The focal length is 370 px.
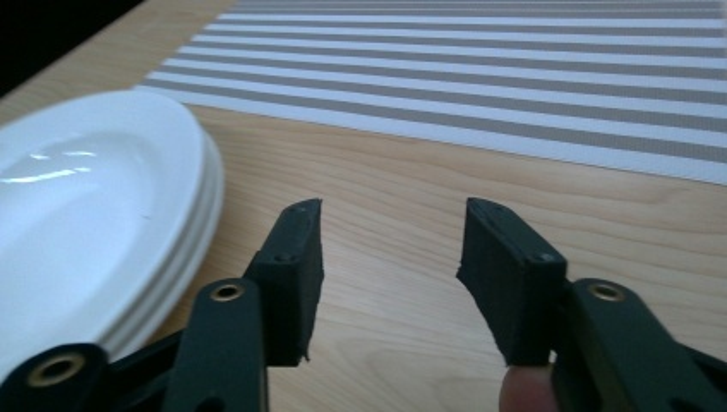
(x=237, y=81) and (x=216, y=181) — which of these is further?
(x=237, y=81)

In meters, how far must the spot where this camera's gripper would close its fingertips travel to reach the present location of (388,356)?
0.077

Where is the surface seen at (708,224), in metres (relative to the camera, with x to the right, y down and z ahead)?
(0.155, 0.008, 0.166)

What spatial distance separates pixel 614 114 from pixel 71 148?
0.338 m

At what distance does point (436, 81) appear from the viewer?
0.883 feet

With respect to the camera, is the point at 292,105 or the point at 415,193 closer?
the point at 415,193

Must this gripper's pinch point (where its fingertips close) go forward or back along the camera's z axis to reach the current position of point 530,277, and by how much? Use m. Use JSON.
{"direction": "back", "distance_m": 0.042}

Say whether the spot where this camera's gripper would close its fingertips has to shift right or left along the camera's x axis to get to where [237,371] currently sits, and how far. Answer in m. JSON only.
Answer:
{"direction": "left", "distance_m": 0.026}

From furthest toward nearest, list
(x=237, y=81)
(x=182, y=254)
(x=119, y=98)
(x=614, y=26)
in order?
(x=237, y=81) > (x=614, y=26) > (x=119, y=98) > (x=182, y=254)

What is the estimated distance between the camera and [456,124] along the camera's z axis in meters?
0.238

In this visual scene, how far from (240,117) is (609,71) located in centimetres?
26.2

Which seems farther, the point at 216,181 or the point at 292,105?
the point at 292,105

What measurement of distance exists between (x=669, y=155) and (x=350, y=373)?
0.634 ft

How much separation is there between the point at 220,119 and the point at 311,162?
0.343 feet

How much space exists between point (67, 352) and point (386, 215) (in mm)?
162

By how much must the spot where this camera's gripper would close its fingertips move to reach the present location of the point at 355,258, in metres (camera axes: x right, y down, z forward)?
(-0.013, 0.021, 0.082)

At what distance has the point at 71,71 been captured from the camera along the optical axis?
429mm

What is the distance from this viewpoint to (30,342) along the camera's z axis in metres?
0.181

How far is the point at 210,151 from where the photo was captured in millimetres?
203

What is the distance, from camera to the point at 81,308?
0.155 meters

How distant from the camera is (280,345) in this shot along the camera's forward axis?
3.01 inches

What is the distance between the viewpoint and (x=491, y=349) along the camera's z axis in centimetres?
15.4

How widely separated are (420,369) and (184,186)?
138 mm

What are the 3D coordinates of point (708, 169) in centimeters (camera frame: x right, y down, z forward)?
(17.0, -1.8, 18.2)

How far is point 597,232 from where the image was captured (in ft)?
0.574

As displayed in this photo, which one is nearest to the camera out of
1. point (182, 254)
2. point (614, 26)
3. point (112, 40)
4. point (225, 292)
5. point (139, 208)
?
point (225, 292)

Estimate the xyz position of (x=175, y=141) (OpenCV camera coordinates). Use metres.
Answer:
(-0.102, -0.035, 0.203)
